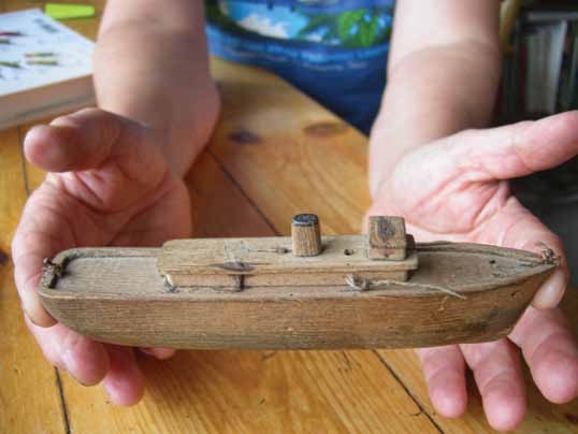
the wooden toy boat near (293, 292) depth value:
38.7 cm
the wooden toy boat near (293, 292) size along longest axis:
21.5 cm
